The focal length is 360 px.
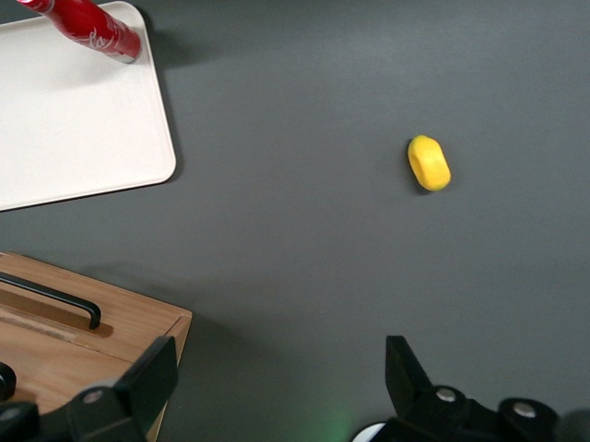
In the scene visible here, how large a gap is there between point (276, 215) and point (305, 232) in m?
0.055

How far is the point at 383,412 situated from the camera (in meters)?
0.636

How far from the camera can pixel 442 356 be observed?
0.613 meters

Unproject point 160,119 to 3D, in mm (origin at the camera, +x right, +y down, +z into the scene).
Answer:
(-216, -160, 553)

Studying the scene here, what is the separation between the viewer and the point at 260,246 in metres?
0.586

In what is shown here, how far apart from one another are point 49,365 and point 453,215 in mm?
585

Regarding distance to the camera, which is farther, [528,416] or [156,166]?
[156,166]

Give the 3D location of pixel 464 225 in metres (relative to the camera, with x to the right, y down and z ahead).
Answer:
(0.266, 0.006, 0.570)

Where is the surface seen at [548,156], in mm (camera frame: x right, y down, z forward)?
(388, -102, 547)

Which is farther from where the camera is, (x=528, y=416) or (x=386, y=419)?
(x=386, y=419)

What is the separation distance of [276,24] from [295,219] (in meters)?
0.296

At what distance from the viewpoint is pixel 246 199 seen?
0.572m

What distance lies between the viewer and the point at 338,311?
0.603m

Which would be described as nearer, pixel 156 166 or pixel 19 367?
pixel 19 367

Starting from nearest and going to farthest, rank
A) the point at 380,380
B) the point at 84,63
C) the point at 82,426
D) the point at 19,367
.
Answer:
the point at 82,426 < the point at 19,367 < the point at 84,63 < the point at 380,380

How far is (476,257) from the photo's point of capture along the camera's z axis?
1.901 ft

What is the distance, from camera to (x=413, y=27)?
51.9 cm

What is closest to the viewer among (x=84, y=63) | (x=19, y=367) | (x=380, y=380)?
(x=19, y=367)

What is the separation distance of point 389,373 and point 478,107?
521mm

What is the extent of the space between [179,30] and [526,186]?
58.8 cm

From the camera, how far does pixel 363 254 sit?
0.584m

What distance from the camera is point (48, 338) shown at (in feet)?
1.430

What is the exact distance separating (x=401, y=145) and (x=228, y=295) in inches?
14.72
